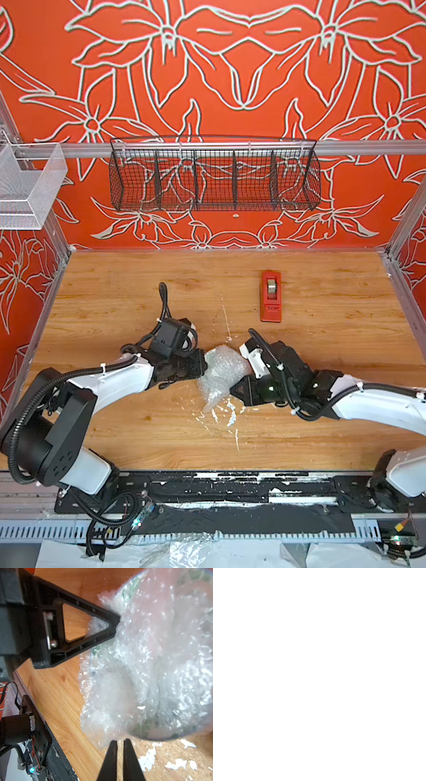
Question: Tell me how to nudge the arm so it's aiming right at the bowl seen at column 200, row 574. Measure in centimeters. Use a full sentence.
Answer: The horizontal and vertical correction to target the bowl seen at column 200, row 574 is 4.4 cm right and 10.0 cm up.

Question: Tell me the sideways distance I'd have to cover to line up with the bubble wrap seen at column 171, row 658. Measure in centimeters. Use a full sentence.
Answer: In the left-right direction, the bubble wrap seen at column 171, row 658 is displaced from the claw by 3.0 cm right.

Question: What is the vertical displacement of the bubble wrap seen at column 171, row 658 from the gripper axis in the gripper's frame, in centimeters? Use a full sentence.
Answer: Viewed through the wrist-mounted camera, the bubble wrap seen at column 171, row 658 is displaced vertically from the gripper's boresight by 5.8 cm up.

Question: how far is the bowl seen at column 200, row 574 in front of gripper along the direction its pointing
Measure in centimeters. Use a full sentence.
Answer: The approach-axis offset between the TCP and the bowl seen at column 200, row 574 is 2.8 cm.

Question: In gripper-forward terms, how far away is the bubble wrap seen at column 171, row 658 from the tips, in centimeters? Use a full sentence.
Answer: Measured along the approach axis, the fingertips are short of the bubble wrap seen at column 171, row 658 by 1.4 cm.

